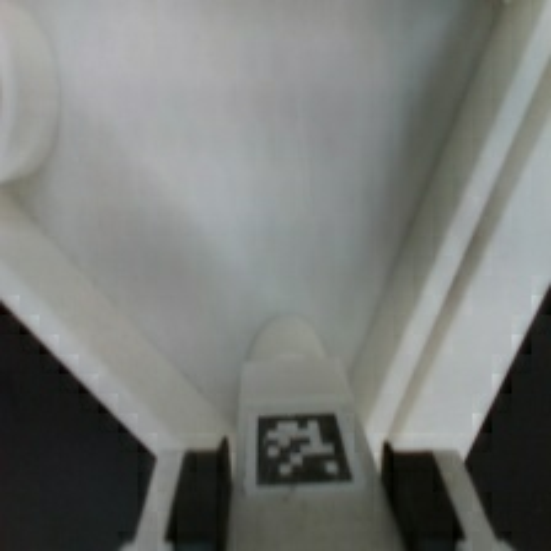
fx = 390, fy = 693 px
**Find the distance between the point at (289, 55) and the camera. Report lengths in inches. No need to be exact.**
5

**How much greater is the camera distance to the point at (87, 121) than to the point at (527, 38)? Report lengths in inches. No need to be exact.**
1

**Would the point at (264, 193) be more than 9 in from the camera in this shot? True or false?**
false

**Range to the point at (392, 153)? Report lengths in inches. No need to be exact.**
6

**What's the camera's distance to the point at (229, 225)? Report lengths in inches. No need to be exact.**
6

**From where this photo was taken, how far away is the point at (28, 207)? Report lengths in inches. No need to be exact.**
6

